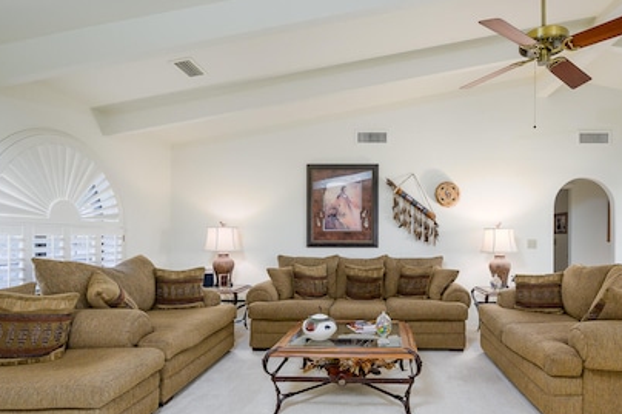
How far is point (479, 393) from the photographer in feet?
9.09

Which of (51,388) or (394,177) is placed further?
(394,177)

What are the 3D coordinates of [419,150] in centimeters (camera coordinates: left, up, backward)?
(-155, 78, -541)

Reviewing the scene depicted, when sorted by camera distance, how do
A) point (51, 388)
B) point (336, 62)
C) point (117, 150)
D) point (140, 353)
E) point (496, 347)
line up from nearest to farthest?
point (51, 388) → point (140, 353) → point (496, 347) → point (336, 62) → point (117, 150)

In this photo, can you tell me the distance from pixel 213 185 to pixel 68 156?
1.89 meters

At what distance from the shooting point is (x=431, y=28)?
143 inches

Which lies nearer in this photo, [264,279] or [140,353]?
[140,353]

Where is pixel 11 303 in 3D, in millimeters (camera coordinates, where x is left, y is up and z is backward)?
(1886, -646, -2823)

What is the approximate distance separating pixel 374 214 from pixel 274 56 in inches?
97.1

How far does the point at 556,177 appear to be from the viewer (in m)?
5.06

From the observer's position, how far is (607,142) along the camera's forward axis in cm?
498

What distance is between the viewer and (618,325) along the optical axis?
2.24m

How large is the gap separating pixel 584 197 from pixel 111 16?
7.17 m

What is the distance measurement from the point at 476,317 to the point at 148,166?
15.9ft

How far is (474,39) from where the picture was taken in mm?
4156

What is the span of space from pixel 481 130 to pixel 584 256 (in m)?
3.30

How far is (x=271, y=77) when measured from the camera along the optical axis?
14.9 feet

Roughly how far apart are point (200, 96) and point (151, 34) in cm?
158

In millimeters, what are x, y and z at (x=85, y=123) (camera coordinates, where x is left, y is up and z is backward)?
(2265, 824, -4589)

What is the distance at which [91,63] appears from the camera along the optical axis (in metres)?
3.27

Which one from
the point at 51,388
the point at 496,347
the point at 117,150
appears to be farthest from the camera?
the point at 117,150

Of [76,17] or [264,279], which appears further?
[264,279]

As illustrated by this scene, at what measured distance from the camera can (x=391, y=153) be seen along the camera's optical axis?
17.9ft
